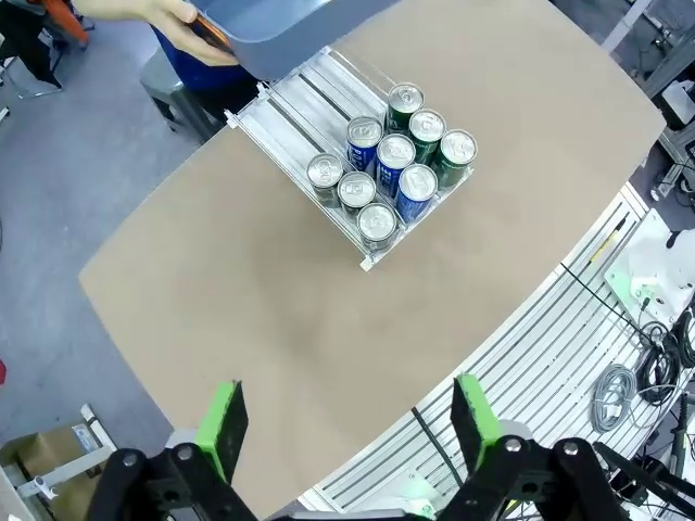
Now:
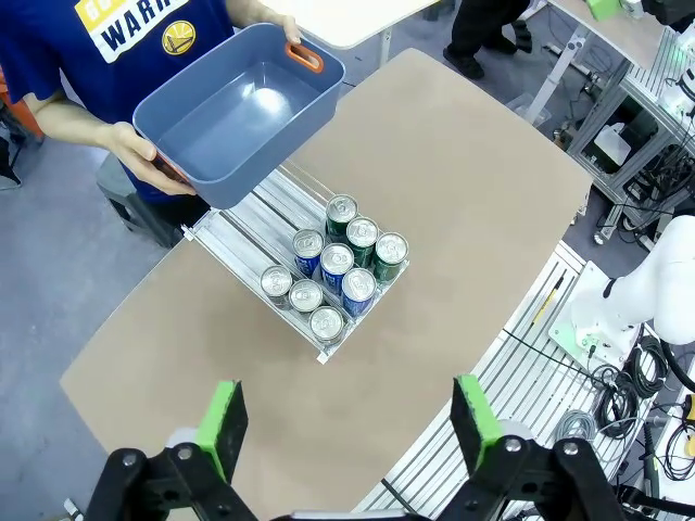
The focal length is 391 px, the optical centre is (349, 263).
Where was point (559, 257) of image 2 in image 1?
[624, 198]
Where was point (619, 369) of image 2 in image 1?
[668, 330]
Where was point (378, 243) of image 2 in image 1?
[443, 140]
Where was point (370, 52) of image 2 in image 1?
out of view
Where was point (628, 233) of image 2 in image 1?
[684, 196]
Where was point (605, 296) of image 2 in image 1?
[668, 247]
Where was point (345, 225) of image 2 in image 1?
[409, 116]
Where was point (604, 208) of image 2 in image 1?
[663, 165]
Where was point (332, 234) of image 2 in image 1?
[392, 128]
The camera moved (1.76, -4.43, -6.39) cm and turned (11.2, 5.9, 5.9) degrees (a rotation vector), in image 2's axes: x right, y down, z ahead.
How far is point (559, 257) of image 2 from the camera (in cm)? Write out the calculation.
Match in image 1: (624, 198)
Lens distortion: too large to triangulate
Depth by eye ≈ 90.9 cm
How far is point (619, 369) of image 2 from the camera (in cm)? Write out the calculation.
Match in image 1: (668, 330)
Lens distortion: too large to triangulate
Depth by eye ≈ 80.4 cm
